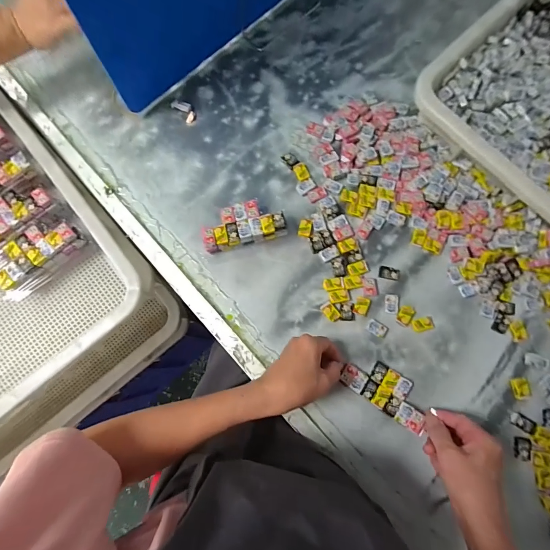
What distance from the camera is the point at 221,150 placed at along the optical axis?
0.524 metres

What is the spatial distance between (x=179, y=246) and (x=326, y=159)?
26.2cm

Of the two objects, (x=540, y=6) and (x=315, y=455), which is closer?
(x=315, y=455)

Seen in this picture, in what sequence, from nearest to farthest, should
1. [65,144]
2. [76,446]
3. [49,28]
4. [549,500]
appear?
1. [76,446]
2. [549,500]
3. [49,28]
4. [65,144]

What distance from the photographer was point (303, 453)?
40.1cm

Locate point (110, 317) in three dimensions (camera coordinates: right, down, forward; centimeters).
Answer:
(-22.4, 5.8, 44.0)

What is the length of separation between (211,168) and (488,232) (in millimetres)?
420

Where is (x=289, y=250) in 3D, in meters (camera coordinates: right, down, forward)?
(0.021, -0.036, 0.483)

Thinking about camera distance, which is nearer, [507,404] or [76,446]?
[76,446]

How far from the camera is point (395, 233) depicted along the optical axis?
1.598 feet

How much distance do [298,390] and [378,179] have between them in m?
0.333

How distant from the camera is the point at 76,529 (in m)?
0.211

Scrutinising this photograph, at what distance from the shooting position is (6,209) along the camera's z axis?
1.551 ft

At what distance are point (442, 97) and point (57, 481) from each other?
0.643 m

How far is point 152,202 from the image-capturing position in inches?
19.87

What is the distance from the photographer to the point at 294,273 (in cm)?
47.6

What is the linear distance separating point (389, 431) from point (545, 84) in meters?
0.549

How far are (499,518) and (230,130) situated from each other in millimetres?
590

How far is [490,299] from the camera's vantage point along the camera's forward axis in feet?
1.500

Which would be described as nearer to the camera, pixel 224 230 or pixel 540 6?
pixel 224 230

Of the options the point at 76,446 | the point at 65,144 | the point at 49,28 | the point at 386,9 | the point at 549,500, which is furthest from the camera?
the point at 386,9

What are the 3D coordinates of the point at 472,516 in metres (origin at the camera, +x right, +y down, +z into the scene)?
(0.193, 0.236, 0.317)

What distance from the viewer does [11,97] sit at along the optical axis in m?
0.535
